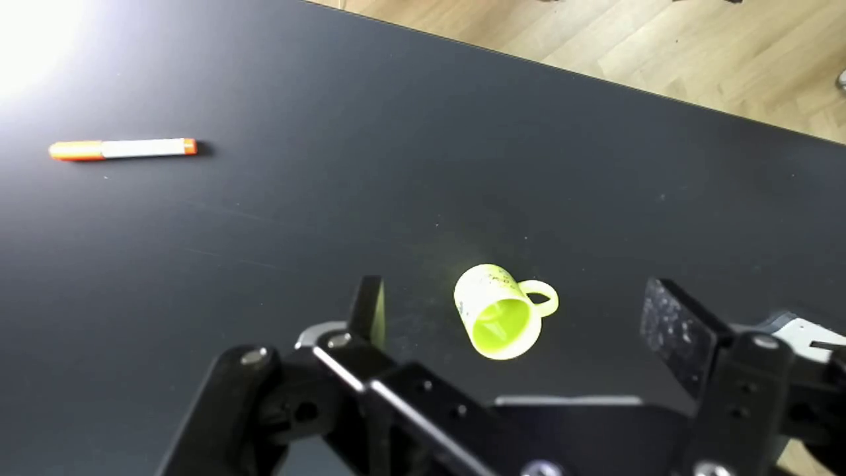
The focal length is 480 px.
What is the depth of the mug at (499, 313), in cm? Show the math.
Real size ≈ 10.1 cm
Endpoints: (484, 356), (513, 278)
Size in pixels = sqrt((513 - 484)^2 + (356 - 278)^2) = 83 px
Distance from the camera = focal length * real size / size in pixels = 480 * 10.1 / 83 = 58.4 cm
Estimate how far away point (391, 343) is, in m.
0.66
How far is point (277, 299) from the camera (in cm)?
61.3
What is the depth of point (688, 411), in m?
0.80
